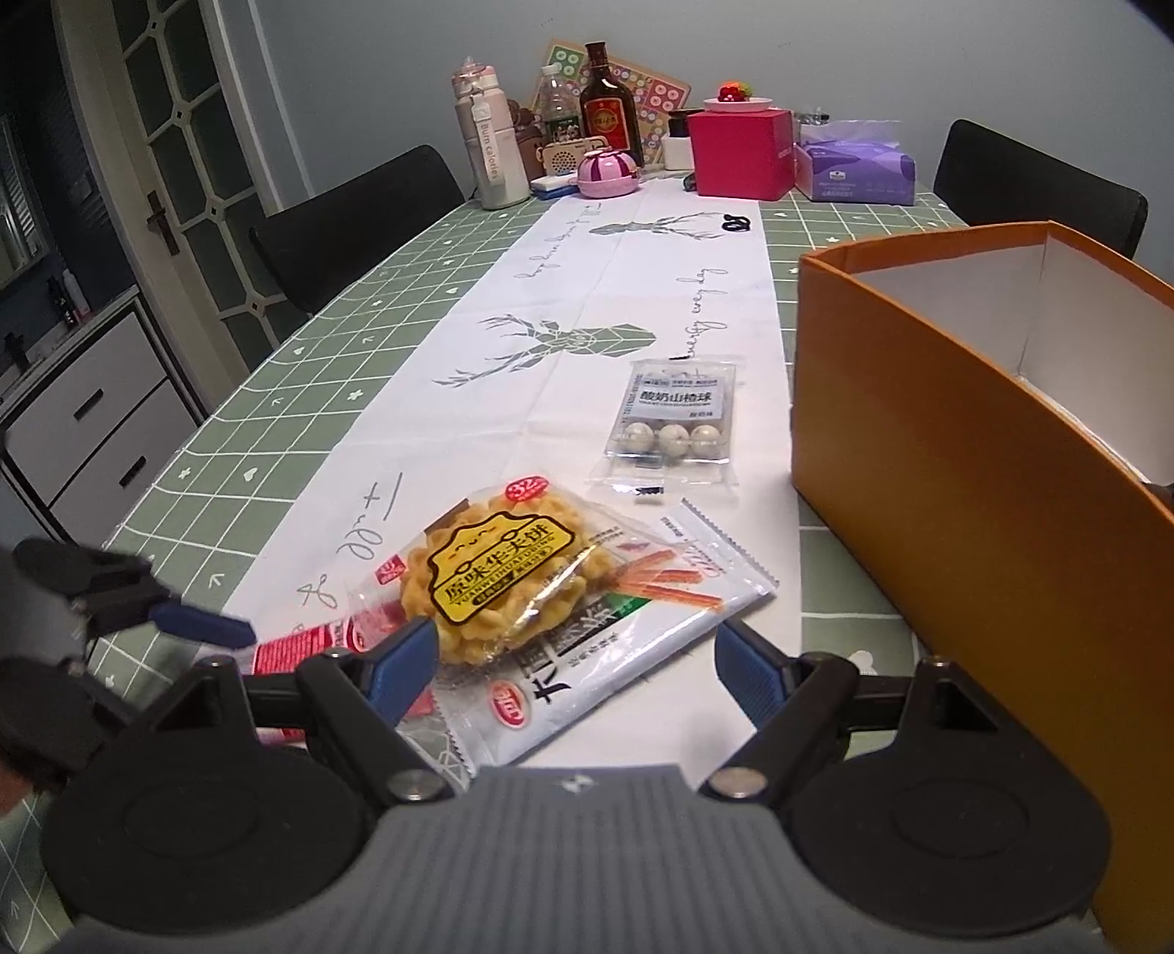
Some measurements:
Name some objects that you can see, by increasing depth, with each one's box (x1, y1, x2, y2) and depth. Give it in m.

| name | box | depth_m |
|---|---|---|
| packaged waffle | [351, 476, 679, 666] | 0.201 |
| white plastic snack packet | [433, 500, 778, 773] | 0.207 |
| white plastic snack packet | [592, 359, 736, 496] | 0.280 |
| purple tissue pack | [795, 140, 915, 205] | 0.546 |
| pink box | [688, 109, 795, 200] | 0.577 |
| white water bottle | [452, 59, 531, 209] | 0.656 |
| black chair | [249, 145, 464, 315] | 0.668 |
| pink striped round container | [577, 150, 639, 199] | 0.679 |
| dark glass liquor bottle | [580, 42, 644, 167] | 0.784 |

